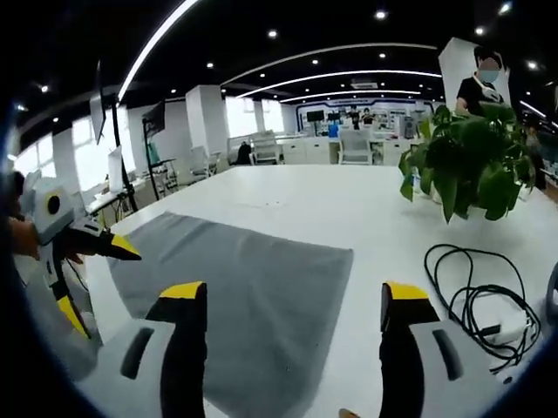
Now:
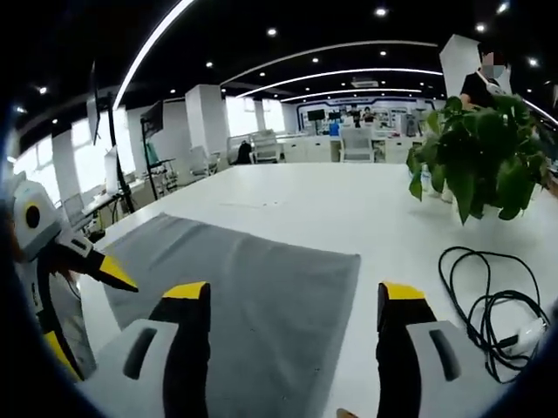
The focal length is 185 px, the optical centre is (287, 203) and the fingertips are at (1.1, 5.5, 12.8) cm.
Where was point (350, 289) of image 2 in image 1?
[343, 279]
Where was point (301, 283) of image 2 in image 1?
[300, 273]
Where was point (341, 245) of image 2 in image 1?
[337, 240]
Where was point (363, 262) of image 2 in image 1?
[356, 255]
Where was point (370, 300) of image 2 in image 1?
[362, 288]
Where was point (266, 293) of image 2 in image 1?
[269, 282]
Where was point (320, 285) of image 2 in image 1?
[317, 275]
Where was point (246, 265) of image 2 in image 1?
[250, 258]
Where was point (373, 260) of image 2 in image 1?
[365, 255]
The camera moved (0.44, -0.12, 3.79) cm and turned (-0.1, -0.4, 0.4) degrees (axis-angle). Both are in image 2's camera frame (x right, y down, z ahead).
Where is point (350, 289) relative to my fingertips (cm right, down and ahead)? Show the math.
In image 1: (343, 279)
Lens distortion: too large to triangulate
Depth by eye ≈ 22.8 cm
Right of the camera ≈ 8.7 cm
Down from the camera ≈ 12.1 cm
Offset = (right, down, depth) − fingertips = (8.7, 12.1, 22.8) − (1.1, 5.5, 12.8) = (7.6, 6.6, 10.0) cm
Between the fingers? no
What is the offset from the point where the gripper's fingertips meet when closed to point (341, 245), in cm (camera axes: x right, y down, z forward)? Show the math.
In image 1: (337, 240)
Lens distortion: small
Corrected for the turn = (337, 240) rotated by (0.1, 0.4, -0.4) degrees = (339, 239)
Disparity in y = 239 − 245 = -6 px, too small to triangulate
Depth by eye ≈ 32.6 cm
Right of the camera ≈ 9.9 cm
Down from the camera ≈ 7.8 cm
Offset = (right, down, depth) − fingertips = (9.9, 7.8, 32.6) − (1.1, 5.5, 12.8) = (8.8, 2.3, 19.8) cm
Between the fingers? no
